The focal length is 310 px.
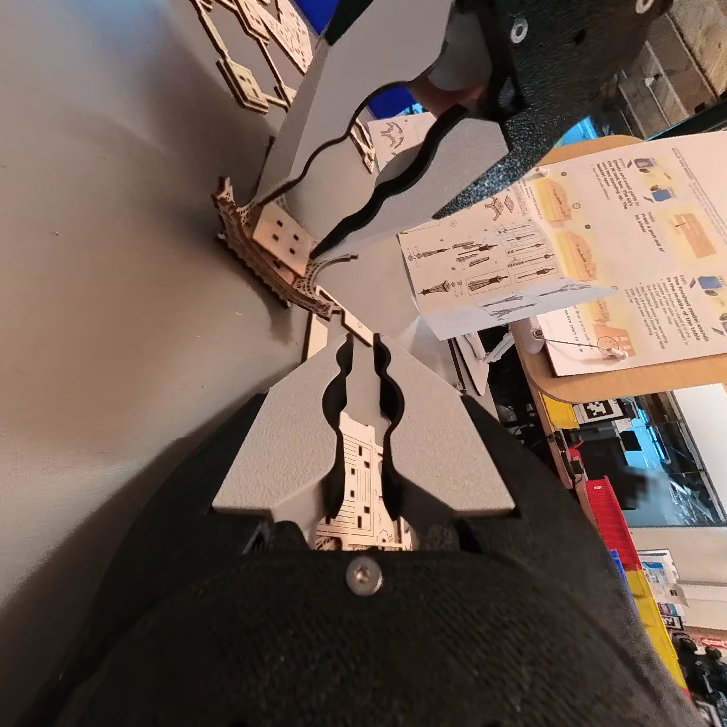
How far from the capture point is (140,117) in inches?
4.99

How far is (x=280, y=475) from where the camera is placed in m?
0.070

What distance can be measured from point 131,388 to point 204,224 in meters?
0.082

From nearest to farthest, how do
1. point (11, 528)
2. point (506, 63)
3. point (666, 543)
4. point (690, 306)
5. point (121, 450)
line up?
1. point (11, 528)
2. point (121, 450)
3. point (506, 63)
4. point (690, 306)
5. point (666, 543)

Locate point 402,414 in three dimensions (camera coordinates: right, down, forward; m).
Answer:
(0.011, 0.015, 0.088)

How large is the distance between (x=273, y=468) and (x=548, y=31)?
16.5 centimetres

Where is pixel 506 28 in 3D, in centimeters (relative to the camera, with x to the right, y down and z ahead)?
(4.8, -11.2, 10.2)

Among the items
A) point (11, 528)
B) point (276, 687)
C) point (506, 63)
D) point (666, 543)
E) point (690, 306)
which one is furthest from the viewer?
point (666, 543)

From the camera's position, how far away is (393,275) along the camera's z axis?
12.37 inches

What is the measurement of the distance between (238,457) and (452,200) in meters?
0.142

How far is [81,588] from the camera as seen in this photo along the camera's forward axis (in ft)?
0.245

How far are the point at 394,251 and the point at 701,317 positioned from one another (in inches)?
13.21

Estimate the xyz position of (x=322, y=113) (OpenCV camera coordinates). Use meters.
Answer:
(-0.016, -0.095, 0.116)

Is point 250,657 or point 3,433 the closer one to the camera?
point 250,657

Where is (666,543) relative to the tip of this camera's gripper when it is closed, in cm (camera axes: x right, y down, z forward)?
(486.7, 291.1, 474.5)

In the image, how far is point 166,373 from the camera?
0.105 metres

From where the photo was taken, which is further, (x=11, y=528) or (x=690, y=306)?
(x=690, y=306)

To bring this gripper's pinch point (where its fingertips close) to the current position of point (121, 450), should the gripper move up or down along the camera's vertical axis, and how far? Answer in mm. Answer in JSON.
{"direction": "down", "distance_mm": 40}

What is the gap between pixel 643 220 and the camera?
0.367 m

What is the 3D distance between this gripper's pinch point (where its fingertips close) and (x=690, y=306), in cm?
39.9

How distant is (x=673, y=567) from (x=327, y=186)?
90.30 inches

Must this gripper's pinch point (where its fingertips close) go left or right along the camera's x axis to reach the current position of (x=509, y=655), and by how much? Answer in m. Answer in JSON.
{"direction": "right", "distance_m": 0.020}

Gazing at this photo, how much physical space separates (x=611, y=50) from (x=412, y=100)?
1.357ft

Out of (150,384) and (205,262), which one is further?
(205,262)

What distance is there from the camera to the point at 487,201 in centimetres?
36.9

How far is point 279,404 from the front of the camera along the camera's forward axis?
9.0 centimetres

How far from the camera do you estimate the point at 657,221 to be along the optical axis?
36.4 cm
